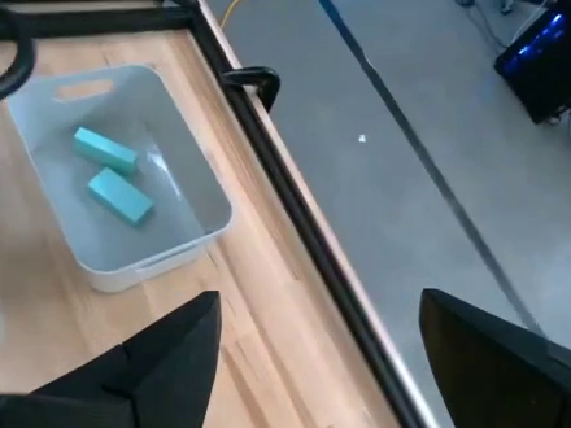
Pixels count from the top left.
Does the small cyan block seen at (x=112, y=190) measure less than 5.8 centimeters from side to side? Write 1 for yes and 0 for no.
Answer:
1
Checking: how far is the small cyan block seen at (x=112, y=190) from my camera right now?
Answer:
About 41.9 centimeters.
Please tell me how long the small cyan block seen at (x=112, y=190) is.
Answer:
About 6.2 centimeters.
